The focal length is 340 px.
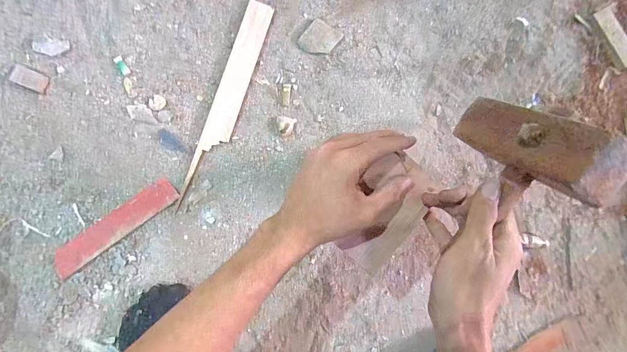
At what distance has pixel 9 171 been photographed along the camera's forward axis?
44.1 centimetres

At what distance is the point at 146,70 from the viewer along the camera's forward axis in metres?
0.470

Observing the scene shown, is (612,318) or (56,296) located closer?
(56,296)

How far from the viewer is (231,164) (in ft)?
1.577

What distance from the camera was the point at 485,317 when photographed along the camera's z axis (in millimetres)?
267

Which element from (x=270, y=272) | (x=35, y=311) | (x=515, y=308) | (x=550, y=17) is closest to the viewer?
(x=270, y=272)

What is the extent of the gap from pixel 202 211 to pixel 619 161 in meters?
0.437

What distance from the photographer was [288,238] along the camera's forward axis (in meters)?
0.302

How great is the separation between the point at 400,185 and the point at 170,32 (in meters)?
0.387

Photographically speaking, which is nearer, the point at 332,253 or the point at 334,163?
the point at 334,163

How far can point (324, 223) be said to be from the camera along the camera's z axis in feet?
1.015

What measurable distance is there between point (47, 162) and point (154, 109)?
0.150 meters

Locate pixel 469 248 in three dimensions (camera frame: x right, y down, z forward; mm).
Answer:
(124, 57, 269)

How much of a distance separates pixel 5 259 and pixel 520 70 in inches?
31.72

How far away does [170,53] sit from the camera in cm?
48.1

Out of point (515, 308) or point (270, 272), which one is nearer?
point (270, 272)

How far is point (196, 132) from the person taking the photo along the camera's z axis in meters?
0.476

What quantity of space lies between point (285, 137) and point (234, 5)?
0.206 m

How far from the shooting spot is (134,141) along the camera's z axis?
46.2 centimetres

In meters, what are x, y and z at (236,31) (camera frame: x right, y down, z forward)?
(-0.112, -0.210, 0.492)

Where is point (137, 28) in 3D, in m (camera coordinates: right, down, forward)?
(-0.246, -0.207, 0.474)

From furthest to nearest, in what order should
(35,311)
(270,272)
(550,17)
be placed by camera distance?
(550,17)
(35,311)
(270,272)

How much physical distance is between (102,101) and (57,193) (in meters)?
0.134
